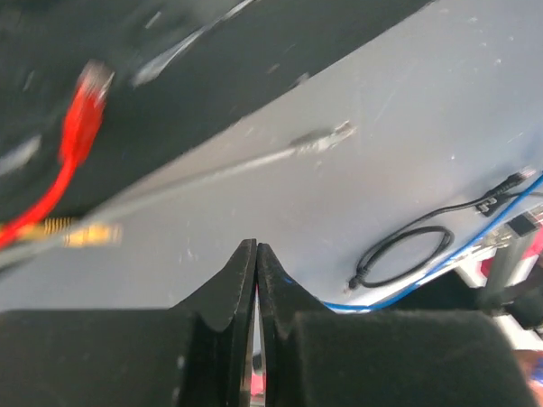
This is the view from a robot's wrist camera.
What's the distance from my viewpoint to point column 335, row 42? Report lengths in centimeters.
19.3
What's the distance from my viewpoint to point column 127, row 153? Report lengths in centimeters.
19.5
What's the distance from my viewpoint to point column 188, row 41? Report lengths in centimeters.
16.3
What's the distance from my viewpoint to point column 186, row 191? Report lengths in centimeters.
23.5
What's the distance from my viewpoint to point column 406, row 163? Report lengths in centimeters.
30.1
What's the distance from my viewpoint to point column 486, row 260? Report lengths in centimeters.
58.1
